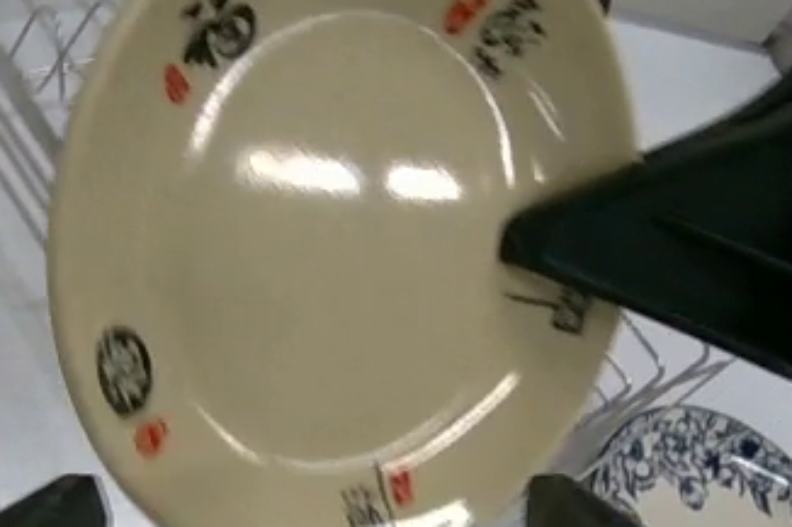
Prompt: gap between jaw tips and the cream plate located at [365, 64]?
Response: About 0.108 meters from the cream plate located at [365, 64].

